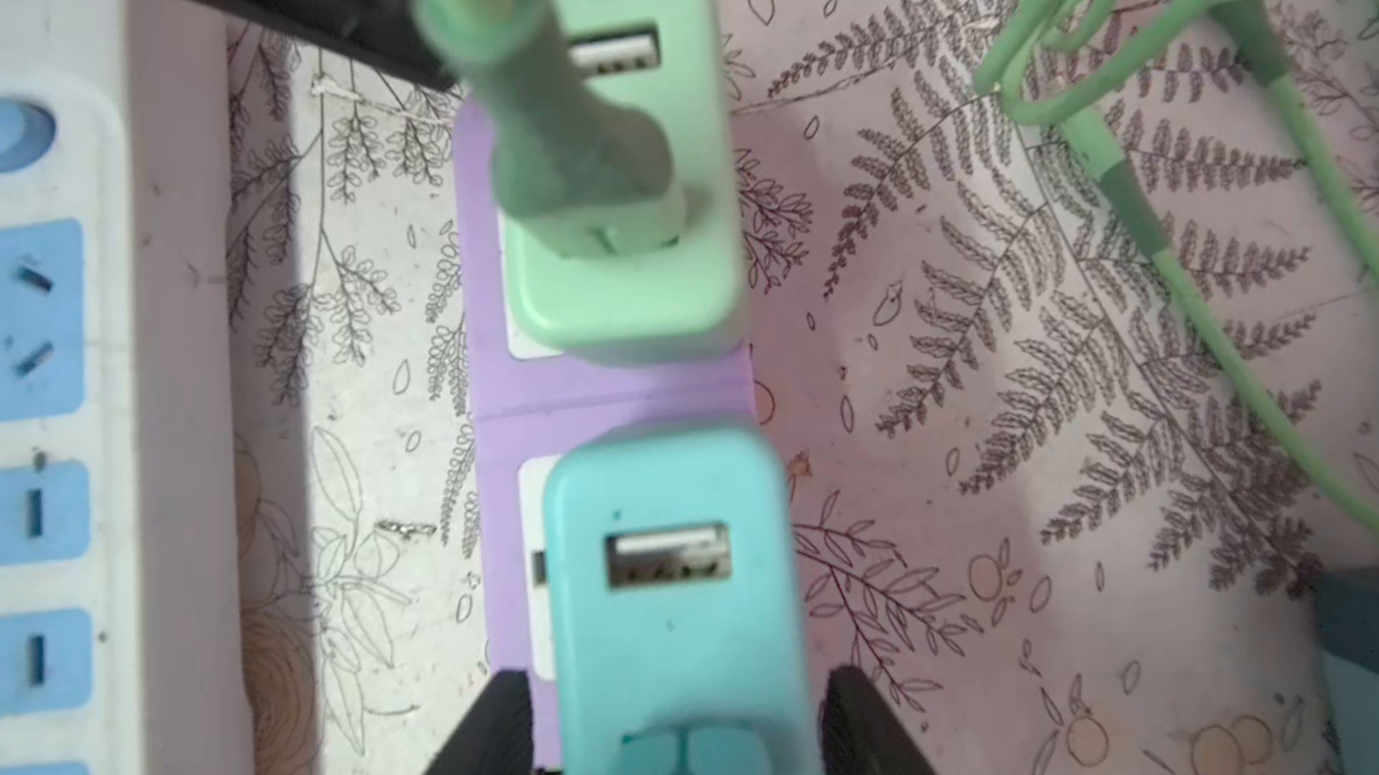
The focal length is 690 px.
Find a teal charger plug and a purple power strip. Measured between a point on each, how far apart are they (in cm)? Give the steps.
Teal charger plug: at (670, 559), depth ~ 7.0 cm
Purple power strip: at (547, 406), depth ~ 11.5 cm
Gap in the image plane ~ 2.3 cm
Depth gap = 11.5 - 7.0 = 4.5 cm
Distance = sqrt(gap in the image plane**2 + depth gap**2) = sqrt(2.3**2 + 4.5**2) = 5.1 cm
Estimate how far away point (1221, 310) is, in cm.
14.1
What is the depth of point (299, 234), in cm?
15.6
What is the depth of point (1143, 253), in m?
0.14
